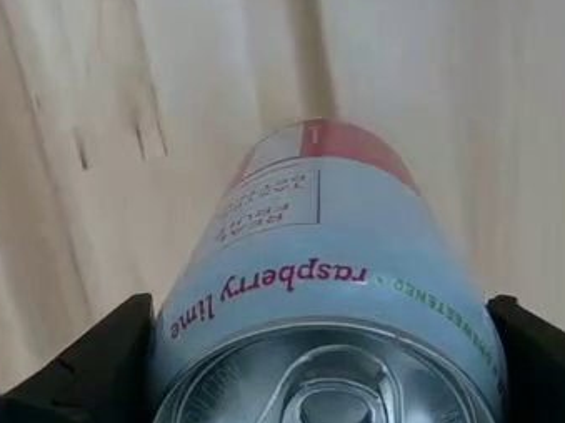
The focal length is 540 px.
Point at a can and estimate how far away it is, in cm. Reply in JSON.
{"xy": [329, 362], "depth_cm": 8.1}
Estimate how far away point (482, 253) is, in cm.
21.1
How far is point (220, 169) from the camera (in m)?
0.242
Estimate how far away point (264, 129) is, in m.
0.239
